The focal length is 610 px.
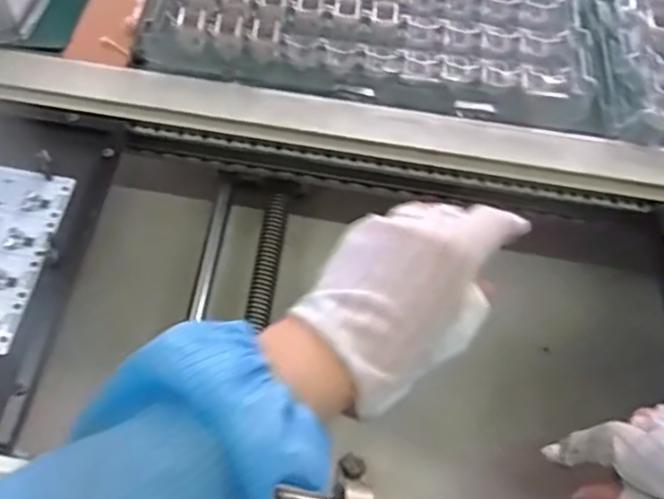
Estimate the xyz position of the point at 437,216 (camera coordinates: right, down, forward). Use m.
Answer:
(0.056, -0.019, 0.346)

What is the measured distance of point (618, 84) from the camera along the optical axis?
18.59 inches

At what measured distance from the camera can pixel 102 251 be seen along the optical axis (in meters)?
0.507

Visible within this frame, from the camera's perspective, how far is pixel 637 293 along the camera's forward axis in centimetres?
52.4

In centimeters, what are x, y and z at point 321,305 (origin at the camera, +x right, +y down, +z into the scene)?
(-0.7, 2.7, 30.9)

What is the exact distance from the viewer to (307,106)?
1.507 feet

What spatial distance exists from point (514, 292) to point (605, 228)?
0.098 metres

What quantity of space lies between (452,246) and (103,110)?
0.289m

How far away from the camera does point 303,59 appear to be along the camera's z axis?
467 mm

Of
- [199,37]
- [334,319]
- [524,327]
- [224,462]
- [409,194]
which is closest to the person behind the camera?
[224,462]

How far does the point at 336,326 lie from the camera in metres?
0.294

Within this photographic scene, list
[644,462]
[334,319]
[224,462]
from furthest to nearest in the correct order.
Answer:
[644,462]
[334,319]
[224,462]

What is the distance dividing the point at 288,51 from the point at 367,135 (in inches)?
3.53

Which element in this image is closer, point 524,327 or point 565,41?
point 565,41

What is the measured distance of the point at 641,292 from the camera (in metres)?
0.523

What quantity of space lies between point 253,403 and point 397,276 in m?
0.093

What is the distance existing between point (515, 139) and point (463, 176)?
0.157 ft

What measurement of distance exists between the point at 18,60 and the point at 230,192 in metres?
0.204

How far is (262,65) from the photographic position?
1.525ft

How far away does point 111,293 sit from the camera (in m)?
0.507

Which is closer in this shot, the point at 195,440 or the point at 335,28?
the point at 195,440

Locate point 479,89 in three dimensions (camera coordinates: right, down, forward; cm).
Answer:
(11.0, -12.3, 47.4)

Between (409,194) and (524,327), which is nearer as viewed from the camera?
(409,194)
